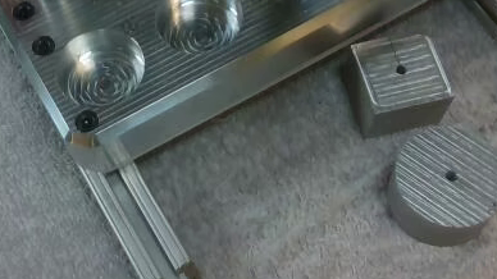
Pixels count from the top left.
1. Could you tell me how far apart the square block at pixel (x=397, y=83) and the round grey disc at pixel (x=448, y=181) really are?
5.0 centimeters
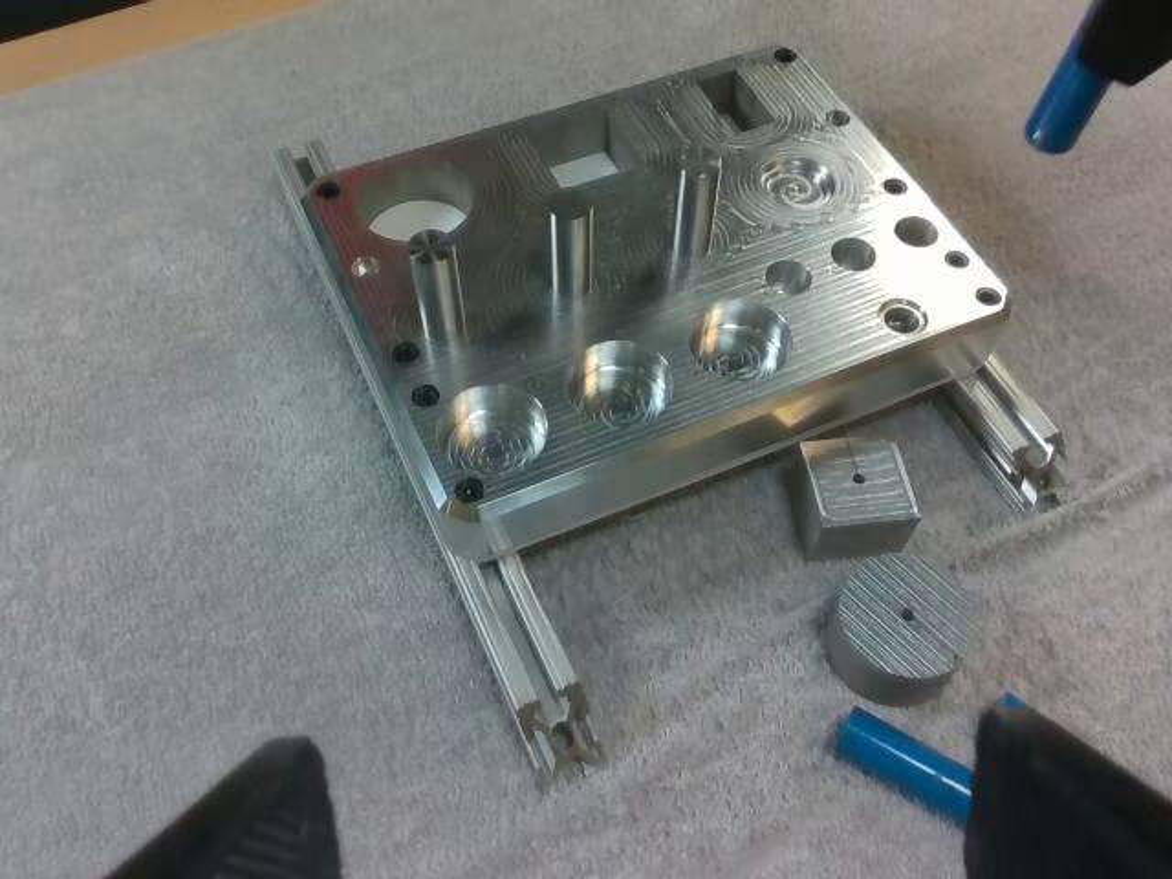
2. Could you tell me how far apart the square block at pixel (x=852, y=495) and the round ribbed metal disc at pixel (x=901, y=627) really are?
5.3 centimeters
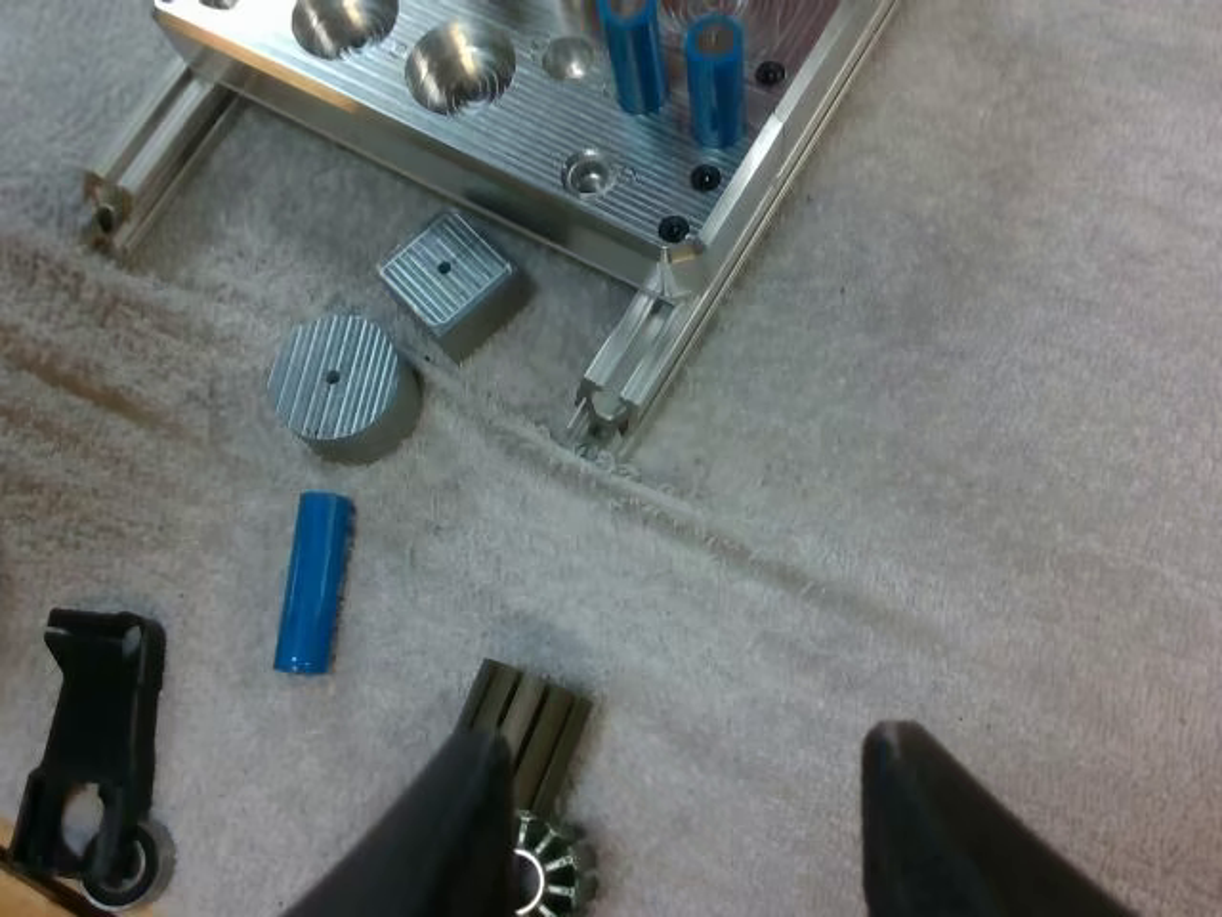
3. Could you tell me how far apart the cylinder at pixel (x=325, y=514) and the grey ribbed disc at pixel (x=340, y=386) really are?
4.6 centimeters
